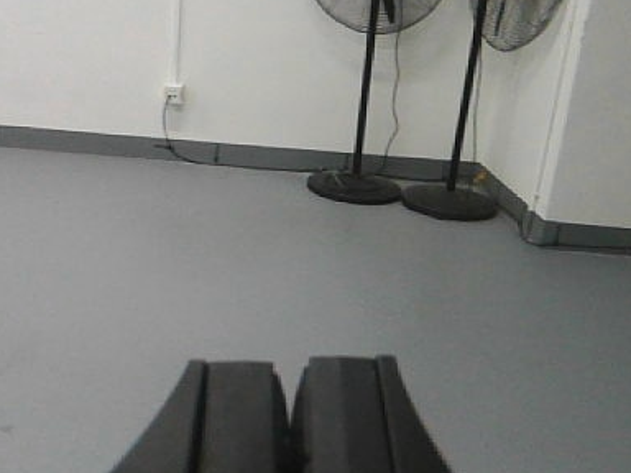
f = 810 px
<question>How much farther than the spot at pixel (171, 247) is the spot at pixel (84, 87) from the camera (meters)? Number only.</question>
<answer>0.80</answer>
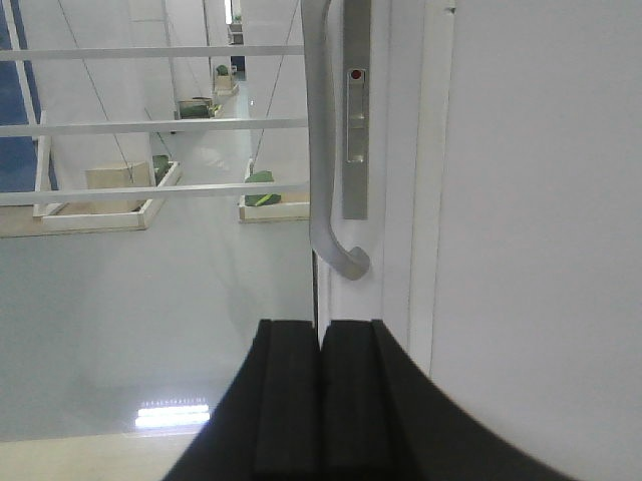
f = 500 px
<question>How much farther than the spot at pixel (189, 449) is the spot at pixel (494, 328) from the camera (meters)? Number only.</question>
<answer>0.53</answer>
